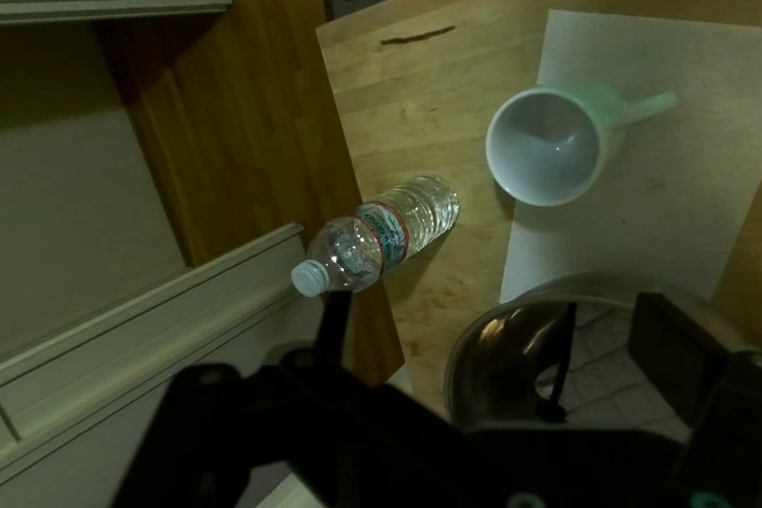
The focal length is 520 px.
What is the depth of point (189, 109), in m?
2.139
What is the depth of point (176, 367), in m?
1.628
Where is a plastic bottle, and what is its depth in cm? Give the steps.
Position in the image: (365, 240)
Edge pixels: (355, 211), (394, 266)
Size in the image = √((394 − 355)² + (266 − 211)²) = 67 px
True size ≈ 5.8 cm
Depth = focal length × true size ÷ size in the image = 520 × 5.8 ÷ 67 = 45.0 cm
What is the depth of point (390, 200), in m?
0.456
